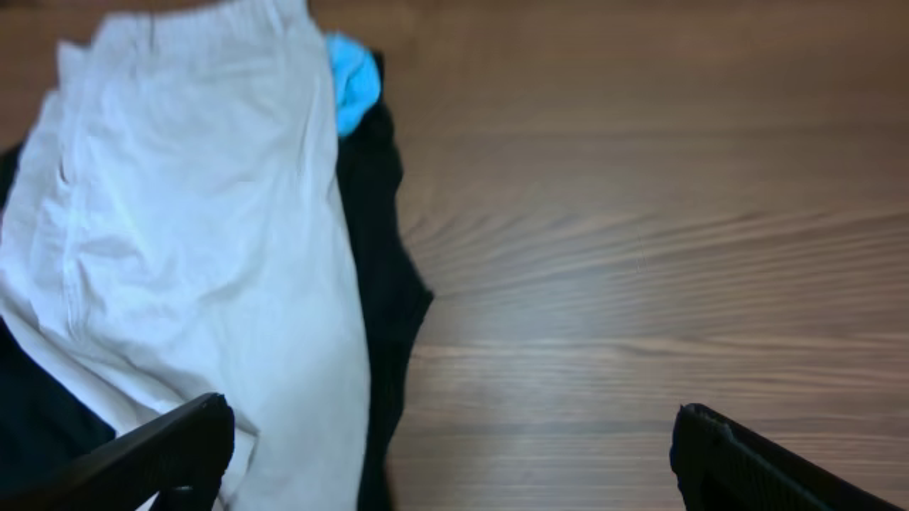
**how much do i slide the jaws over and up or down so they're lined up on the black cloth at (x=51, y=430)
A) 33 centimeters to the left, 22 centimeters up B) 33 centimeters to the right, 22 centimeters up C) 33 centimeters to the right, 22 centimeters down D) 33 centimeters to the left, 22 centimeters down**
D) 33 centimeters to the left, 22 centimeters down

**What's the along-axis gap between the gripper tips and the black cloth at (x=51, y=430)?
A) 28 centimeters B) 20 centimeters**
B) 20 centimeters

